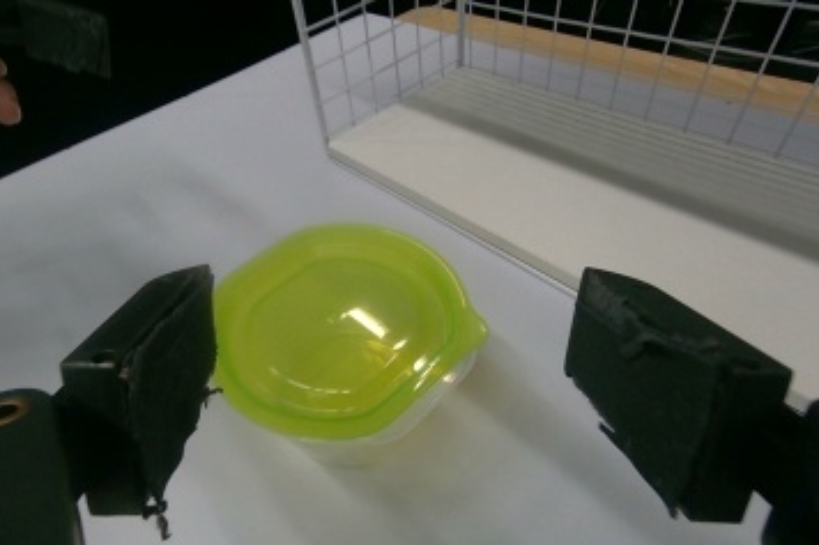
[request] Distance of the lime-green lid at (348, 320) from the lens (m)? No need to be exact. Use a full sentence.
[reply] From where the picture was taken, the lime-green lid at (348, 320) is about 0.20 metres away.
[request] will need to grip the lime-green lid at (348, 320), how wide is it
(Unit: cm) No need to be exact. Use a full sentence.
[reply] To grasp the lime-green lid at (348, 320), the gripper must open about 10 centimetres.
